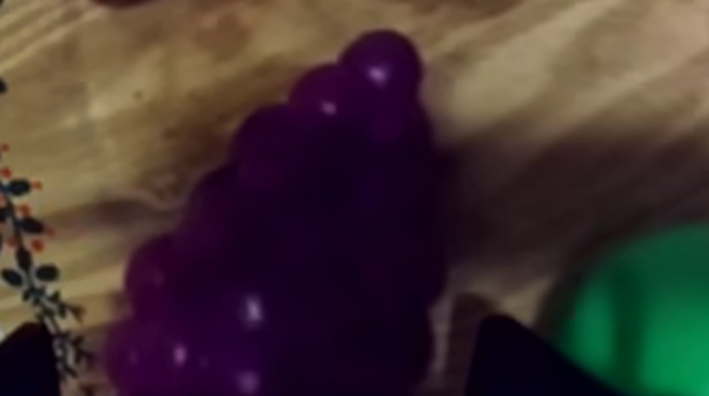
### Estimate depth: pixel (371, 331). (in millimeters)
Around 143 mm.

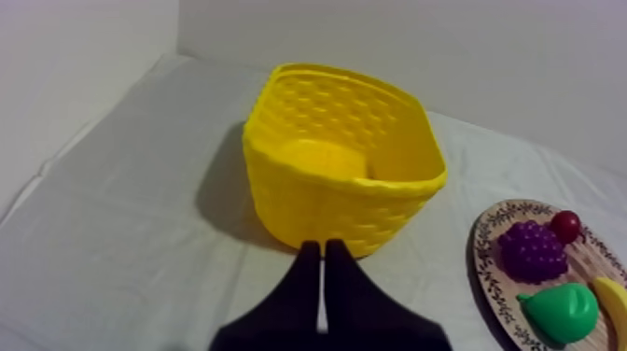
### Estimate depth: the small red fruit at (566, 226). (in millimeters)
Around 424 mm.

